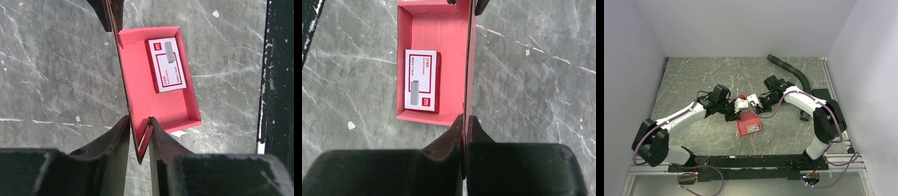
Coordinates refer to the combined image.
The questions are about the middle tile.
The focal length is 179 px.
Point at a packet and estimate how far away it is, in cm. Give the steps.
Position in the image: (421, 80)
Edges: (421, 110), (423, 50)
Size in pixels = √((423 - 421)² + (110 - 50)²) = 60 px
Physical size ≈ 6.7 cm
Distance = focal length × physical size / size in pixels = 179 × 6.7 / 60 = 20.0 cm
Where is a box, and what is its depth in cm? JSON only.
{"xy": [449, 50], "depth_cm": 21.2}
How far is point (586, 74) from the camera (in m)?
0.25
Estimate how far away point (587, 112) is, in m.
0.25
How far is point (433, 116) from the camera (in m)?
0.21
